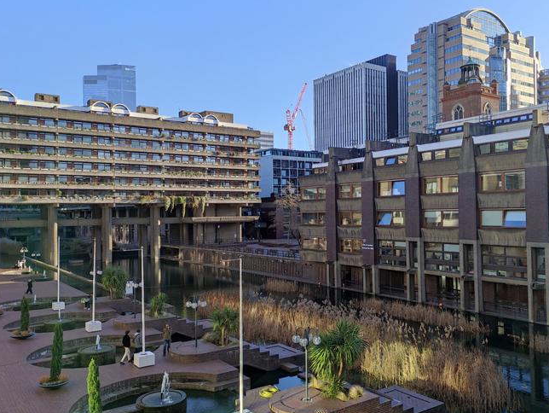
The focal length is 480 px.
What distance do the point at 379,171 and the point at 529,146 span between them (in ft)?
61.9

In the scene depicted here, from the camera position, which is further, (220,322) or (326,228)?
(326,228)

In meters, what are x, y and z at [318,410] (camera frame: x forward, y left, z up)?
(19.68, -1.79, -8.25)

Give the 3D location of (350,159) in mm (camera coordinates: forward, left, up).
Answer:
(63575, -10105, 6132)

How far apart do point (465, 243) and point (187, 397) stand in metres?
32.4

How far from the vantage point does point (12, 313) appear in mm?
43533

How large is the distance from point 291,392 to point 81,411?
31.5 ft

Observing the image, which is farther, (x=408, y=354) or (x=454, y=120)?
(x=454, y=120)

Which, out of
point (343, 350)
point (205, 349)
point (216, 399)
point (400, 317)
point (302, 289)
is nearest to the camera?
point (343, 350)

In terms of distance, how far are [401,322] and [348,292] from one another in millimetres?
19468

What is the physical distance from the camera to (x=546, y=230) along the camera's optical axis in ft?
132

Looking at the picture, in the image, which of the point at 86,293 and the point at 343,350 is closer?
the point at 343,350

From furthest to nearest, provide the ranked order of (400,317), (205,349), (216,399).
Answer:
(400,317)
(205,349)
(216,399)

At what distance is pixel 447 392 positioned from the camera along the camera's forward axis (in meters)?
25.8

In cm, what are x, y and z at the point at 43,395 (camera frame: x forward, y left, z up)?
(2359, 1091, -892)

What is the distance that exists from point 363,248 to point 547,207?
23.2 meters

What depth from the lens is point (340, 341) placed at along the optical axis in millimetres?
21804

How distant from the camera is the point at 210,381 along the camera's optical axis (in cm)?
2719

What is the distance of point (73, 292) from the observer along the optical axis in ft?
180

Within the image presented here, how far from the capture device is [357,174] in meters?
61.0

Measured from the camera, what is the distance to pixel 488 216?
4570 cm

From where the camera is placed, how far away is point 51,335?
35.4 m

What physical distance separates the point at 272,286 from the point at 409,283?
19581 millimetres
